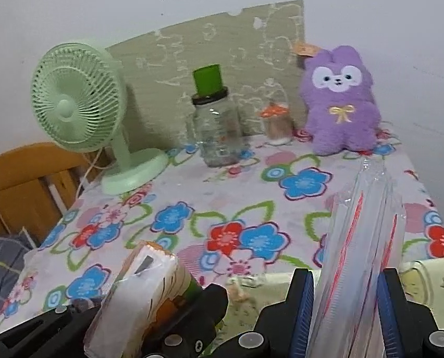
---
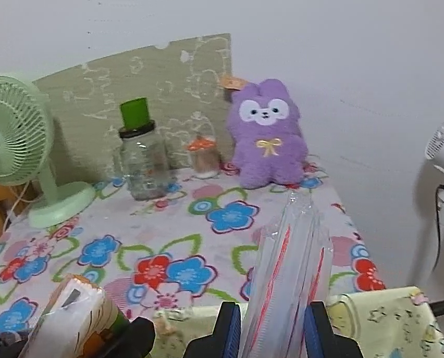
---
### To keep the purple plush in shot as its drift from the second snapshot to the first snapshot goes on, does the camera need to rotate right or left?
right

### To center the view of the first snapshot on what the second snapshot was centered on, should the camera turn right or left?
right

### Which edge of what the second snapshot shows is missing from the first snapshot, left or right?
right

